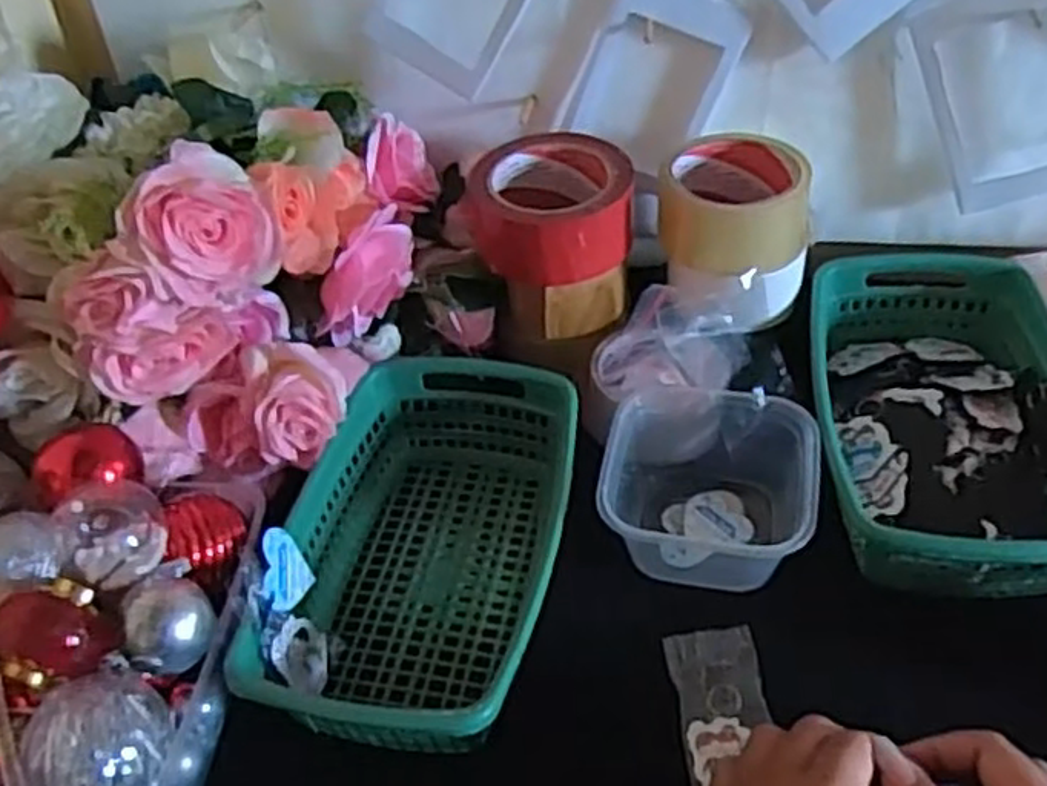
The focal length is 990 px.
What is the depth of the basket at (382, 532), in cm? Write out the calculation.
Endpoints: (500, 362), (341, 739)
Actual size ≈ 23.5 cm
Size in the image = sqrt((500 - 341)^2 + (739 - 362)^2) = 409 px
Distance from the camera = focal length * actual size / size in the image = 990 * 23.5 / 409 = 56.9 cm
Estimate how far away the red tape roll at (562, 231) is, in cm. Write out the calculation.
Endpoints: (462, 208), (632, 208)
Actual size ≈ 11.1 cm
Size in the image = 632 - 462 = 170 px
Distance from the camera = focal length * actual size / size in the image = 990 * 11.1 / 170 = 64.6 cm
